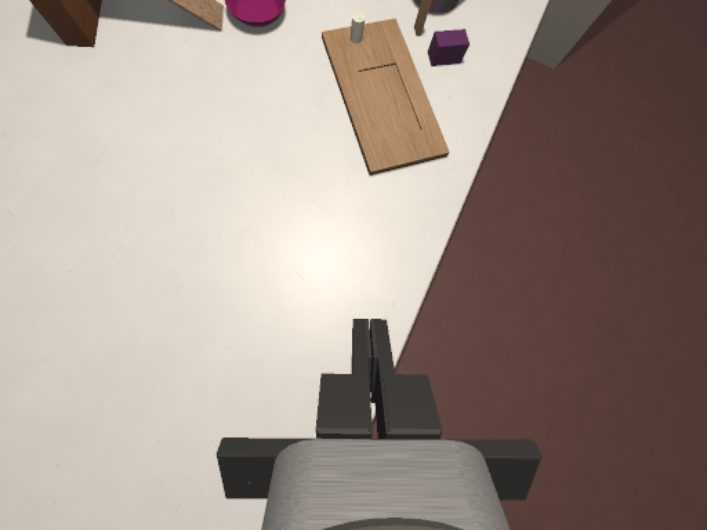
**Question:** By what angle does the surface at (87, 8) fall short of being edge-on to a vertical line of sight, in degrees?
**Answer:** 0 degrees

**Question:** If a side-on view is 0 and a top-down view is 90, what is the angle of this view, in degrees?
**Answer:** 76 degrees

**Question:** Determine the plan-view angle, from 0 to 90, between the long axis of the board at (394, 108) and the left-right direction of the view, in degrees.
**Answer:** 73 degrees

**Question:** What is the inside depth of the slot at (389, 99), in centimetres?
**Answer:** 0.3 centimetres

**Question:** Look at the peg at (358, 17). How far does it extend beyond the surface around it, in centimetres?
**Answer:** 3.3 centimetres

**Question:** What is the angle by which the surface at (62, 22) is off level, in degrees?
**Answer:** 90 degrees

